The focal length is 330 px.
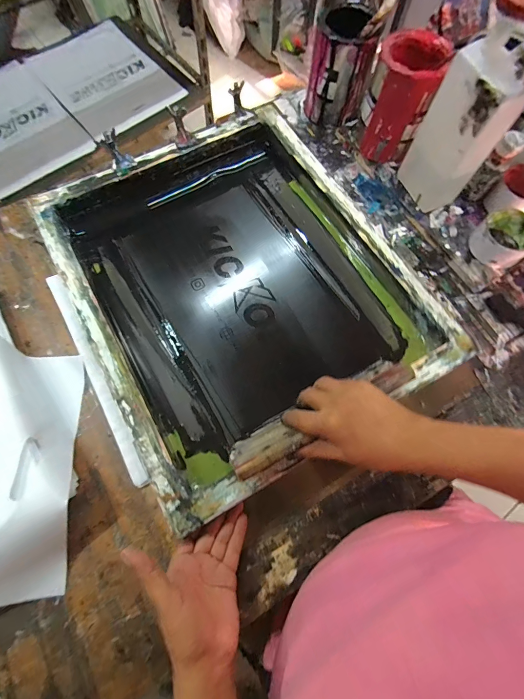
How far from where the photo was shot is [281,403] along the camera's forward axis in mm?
471

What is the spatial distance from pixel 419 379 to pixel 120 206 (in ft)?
1.769

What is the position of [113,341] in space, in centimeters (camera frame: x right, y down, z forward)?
(-20.7, -1.1, 45.7)

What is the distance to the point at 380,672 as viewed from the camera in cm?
21.2

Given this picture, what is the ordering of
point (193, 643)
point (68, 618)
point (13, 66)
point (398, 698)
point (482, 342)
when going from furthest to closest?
point (13, 66)
point (482, 342)
point (68, 618)
point (193, 643)
point (398, 698)

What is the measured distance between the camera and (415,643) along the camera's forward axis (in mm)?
211

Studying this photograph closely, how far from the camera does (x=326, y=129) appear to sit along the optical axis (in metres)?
0.646

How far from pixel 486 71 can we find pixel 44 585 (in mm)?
816

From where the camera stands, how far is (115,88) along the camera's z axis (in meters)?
1.178

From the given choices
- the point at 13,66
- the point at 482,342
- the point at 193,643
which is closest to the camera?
the point at 193,643

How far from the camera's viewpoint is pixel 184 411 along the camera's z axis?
0.459 meters

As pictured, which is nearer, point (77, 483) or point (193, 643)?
point (193, 643)

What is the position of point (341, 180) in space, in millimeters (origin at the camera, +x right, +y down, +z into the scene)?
(149, -315, 611)

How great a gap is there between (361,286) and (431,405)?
8.24 inches

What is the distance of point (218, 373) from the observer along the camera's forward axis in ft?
1.565

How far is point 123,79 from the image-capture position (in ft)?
3.909

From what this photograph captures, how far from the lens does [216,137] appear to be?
58.8cm

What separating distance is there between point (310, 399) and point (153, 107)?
1.266 m

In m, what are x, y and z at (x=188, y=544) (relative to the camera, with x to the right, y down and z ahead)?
(-0.087, 0.230, 0.388)

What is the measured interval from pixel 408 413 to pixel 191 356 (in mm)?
299

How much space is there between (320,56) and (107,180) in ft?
1.367

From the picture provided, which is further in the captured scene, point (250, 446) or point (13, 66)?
point (13, 66)

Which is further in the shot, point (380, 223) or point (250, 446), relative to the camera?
point (380, 223)
